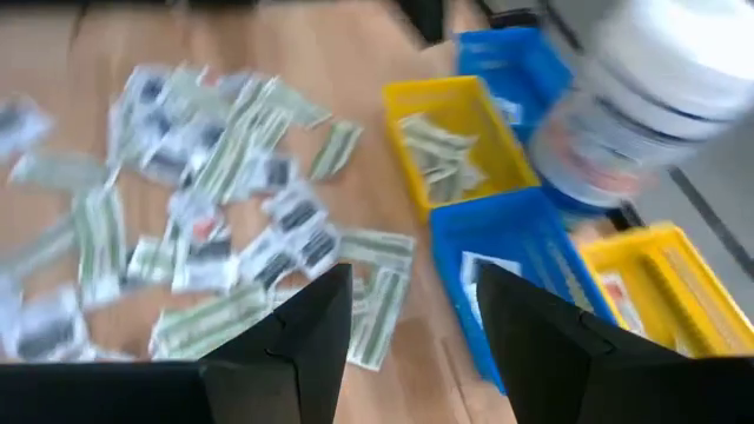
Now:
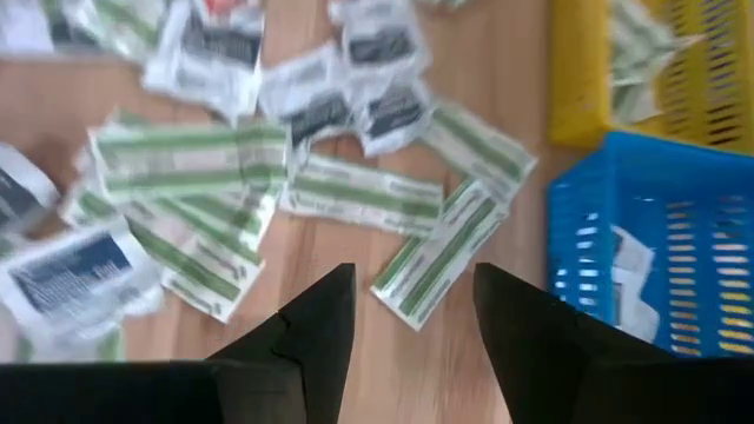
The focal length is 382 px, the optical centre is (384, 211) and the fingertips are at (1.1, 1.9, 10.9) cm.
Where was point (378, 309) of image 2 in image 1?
[349, 368]
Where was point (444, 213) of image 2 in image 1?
[370, 293]
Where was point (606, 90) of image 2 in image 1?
[422, 189]
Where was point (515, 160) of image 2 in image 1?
[401, 244]
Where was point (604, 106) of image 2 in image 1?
[424, 198]
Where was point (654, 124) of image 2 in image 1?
[485, 185]
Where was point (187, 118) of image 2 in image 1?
[202, 299]
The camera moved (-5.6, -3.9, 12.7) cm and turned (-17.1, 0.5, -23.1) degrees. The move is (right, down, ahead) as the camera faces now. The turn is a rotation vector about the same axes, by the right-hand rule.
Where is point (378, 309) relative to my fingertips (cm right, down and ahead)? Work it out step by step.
Same point in image 1: (349, 368)
Lens distortion: small
Without the rotation = (349, 368) rotated by (17.1, -0.5, 23.1) degrees = (315, 224)
Shift in y = 224 − 309 = -85 px
Pixels from centre = 224 − 211 = 13 px
Depth = (focal length × move down − pixels from centre × move ahead) / shift = (382 × (-3.9) − 13 × 12.7) / (-85) = (-1489.8 − 165.1) / (-85) = -1654.9 / (-85) = 19.5 cm
Right of the camera = (x − centre x) × depth / focal length = (378 − 384) × 19.5 / 382 = -0.3 cm
Down from the camera = (y − centre y) × depth / focal length = (309 − 211) × 19.5 / 382 = 5.0 cm
From the fingertips = (right, down, depth) − fingertips = (-0.3, 5.0, 19.5) − (1.1, 1.9, 10.9) = (-1.4, 3.1, 8.6) cm
Between the fingers? no
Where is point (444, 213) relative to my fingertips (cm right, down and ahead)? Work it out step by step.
Same point in image 1: (370, 293)
Lens distortion: small
Without the rotation = (370, 293) rotated by (17.1, -0.5, 23.1) degrees = (359, 168)
Shift in x = 359 − 444 = -85 px
Pixels from centre = 359 − 384 = -25 px
Depth = (focal length × move right − pixels from centre × move ahead) / shift = (382 × (-5.6) − (-25) × 12.7) / (-85) = (-2139.2 − (-317.5)) / (-85) = -1821.7 / (-85) = 21.4 cm
Right of the camera = (x − centre x) × depth / focal length = (444 − 384) × 21.4 / 382 = 3.4 cm
Down from the camera = (y − centre y) × depth / focal length = (213 − 211) × 21.4 / 382 = 0.1 cm
From the fingertips = (right, down, depth) − fingertips = (3.4, 0.1, 21.4) − (1.1, 1.9, 10.9) = (2.3, -1.8, 10.5) cm
Between the fingers? no
